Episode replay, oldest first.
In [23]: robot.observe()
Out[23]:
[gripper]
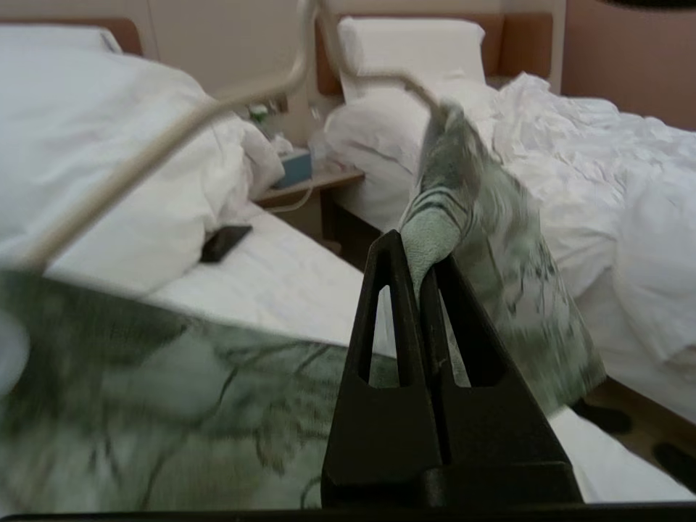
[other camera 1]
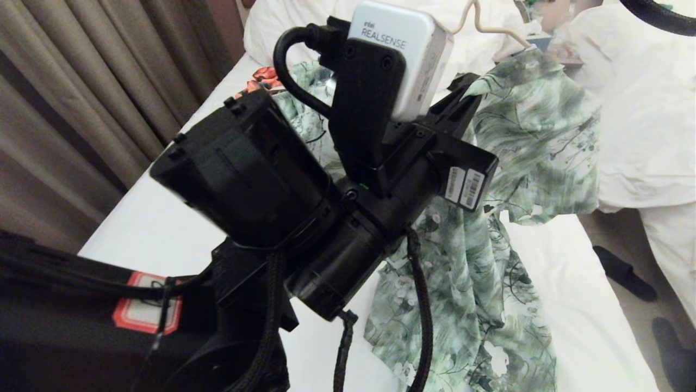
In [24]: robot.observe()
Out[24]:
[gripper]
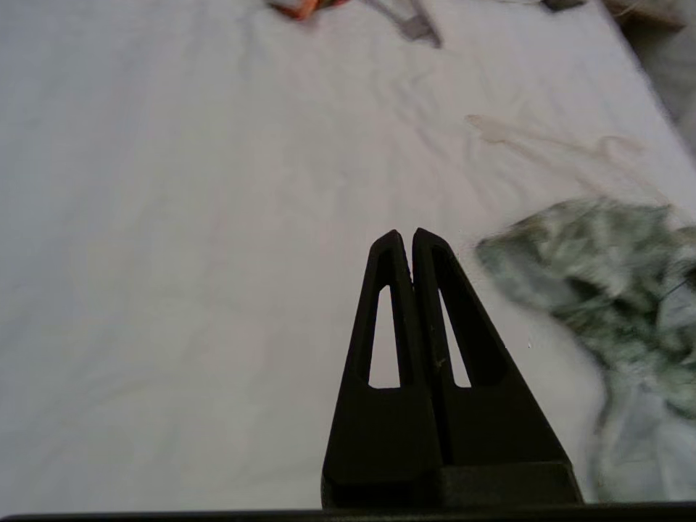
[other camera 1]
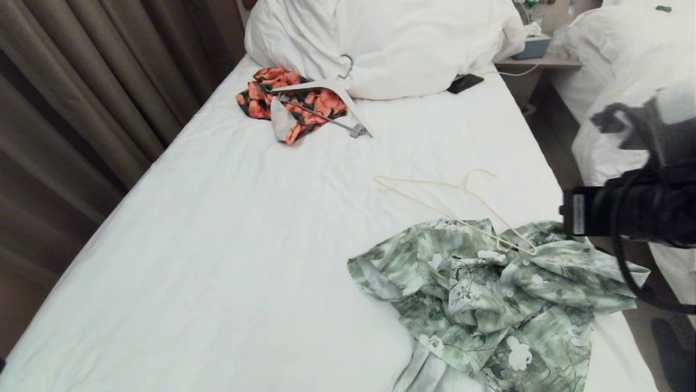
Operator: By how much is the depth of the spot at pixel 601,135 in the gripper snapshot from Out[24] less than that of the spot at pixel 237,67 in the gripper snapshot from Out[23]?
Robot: 3 feet
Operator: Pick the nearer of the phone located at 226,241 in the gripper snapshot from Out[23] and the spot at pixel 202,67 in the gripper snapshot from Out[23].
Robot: The phone located at 226,241 in the gripper snapshot from Out[23]
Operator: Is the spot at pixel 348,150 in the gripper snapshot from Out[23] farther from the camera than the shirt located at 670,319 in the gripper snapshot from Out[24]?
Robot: Yep
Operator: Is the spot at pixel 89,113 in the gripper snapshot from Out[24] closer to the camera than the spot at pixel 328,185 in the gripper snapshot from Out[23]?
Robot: Yep
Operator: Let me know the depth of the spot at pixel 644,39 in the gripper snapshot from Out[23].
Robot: 6 feet
